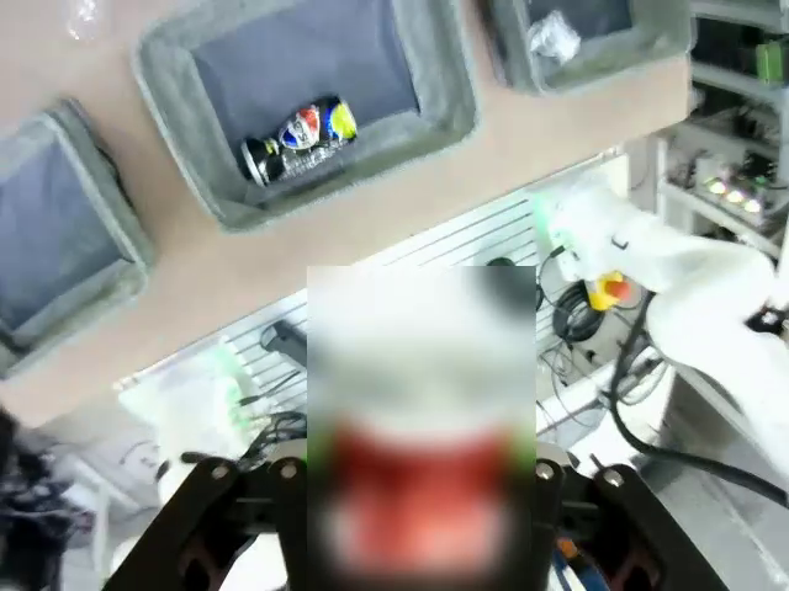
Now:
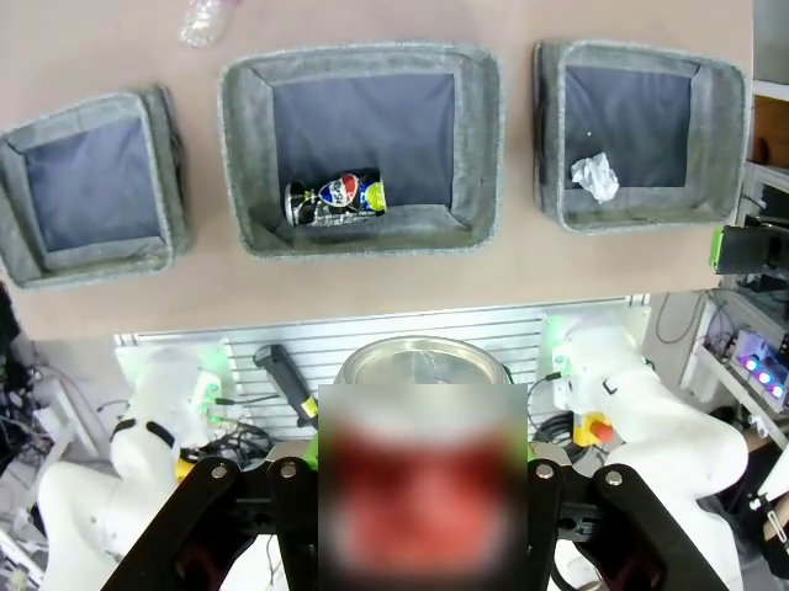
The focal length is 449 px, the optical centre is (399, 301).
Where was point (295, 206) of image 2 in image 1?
[259, 163]
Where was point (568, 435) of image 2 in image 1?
[585, 303]
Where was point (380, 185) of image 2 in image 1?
[343, 108]
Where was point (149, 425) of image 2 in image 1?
[185, 457]
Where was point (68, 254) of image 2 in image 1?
[34, 321]
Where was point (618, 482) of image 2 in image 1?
on the gripper
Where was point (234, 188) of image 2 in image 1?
[190, 169]
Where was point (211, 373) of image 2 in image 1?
[225, 378]
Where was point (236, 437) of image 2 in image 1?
[272, 430]
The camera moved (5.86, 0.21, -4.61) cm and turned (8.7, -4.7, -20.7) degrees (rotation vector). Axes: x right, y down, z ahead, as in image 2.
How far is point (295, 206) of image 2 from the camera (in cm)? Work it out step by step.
In image 1: (259, 163)
Lens distortion: too large to triangulate
Estimated depth: about 47.3 cm
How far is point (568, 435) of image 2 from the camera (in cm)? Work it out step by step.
In image 1: (585, 303)
Lens distortion: too large to triangulate
Estimated depth: about 92.4 cm
